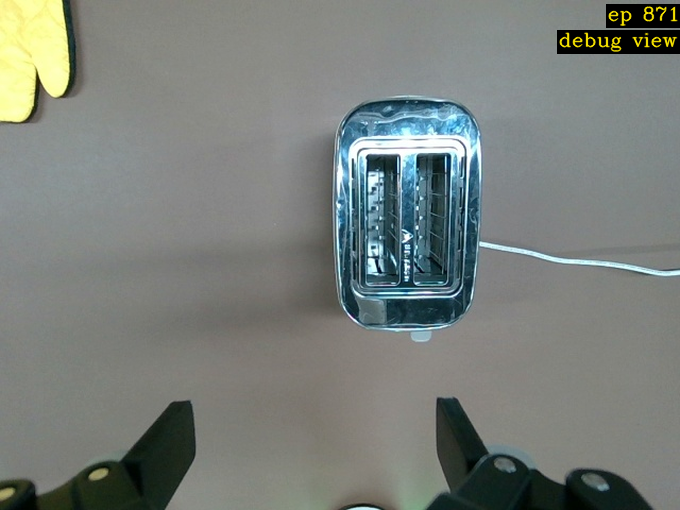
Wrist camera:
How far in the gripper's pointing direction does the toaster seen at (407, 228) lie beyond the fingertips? 0.281 m
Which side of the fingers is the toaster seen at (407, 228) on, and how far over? Right by 0.082 m
